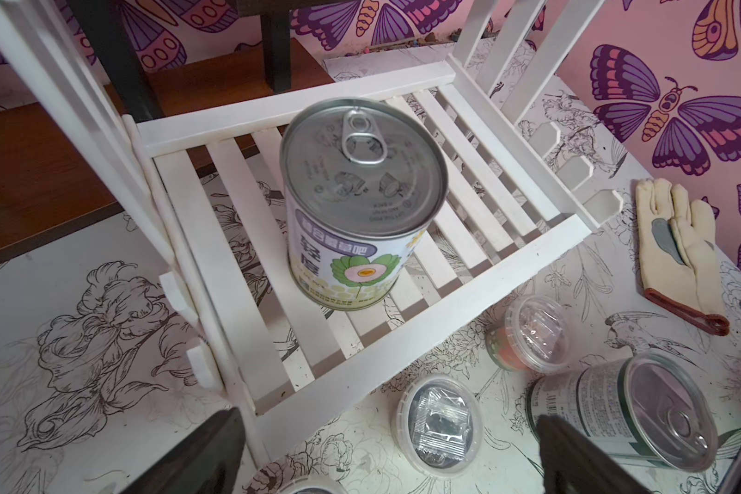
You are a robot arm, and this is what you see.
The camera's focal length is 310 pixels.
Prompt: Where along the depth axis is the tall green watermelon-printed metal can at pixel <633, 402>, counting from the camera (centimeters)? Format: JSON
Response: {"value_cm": 22.5}

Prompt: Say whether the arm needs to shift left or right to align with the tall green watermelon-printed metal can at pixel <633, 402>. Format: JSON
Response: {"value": "right"}

